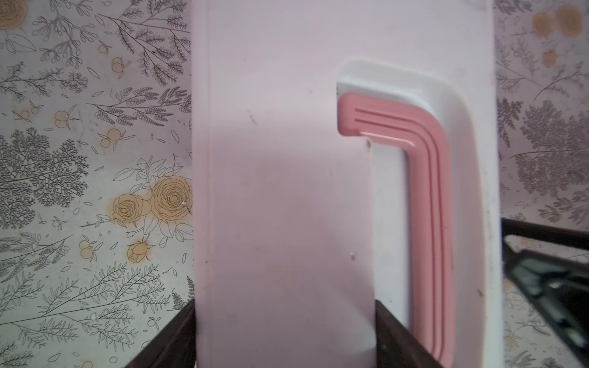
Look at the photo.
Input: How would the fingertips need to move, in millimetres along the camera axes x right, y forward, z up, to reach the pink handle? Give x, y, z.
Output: 50, -4, 79
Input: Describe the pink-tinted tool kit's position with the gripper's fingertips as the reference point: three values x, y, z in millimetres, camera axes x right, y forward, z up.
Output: 25, -10, 69
